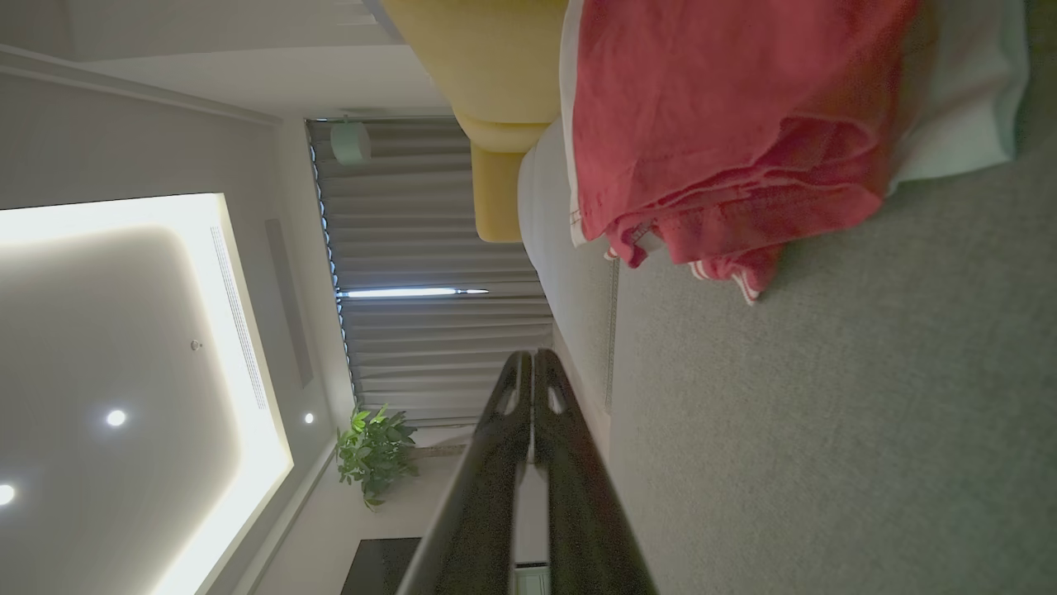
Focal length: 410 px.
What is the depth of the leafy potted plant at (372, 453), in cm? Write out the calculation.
Real size ≈ 68.5 cm
Edges: (340, 480), (407, 426)
Apparent size = sqrt((407 - 340)^2 + (480 - 426)^2) = 86 px
Depth = focal length * real size / apparent size = 410 * 68.5 / 86 = 326.6 cm
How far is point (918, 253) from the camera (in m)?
0.111
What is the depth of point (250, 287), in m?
2.945
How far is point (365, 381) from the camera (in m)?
4.058
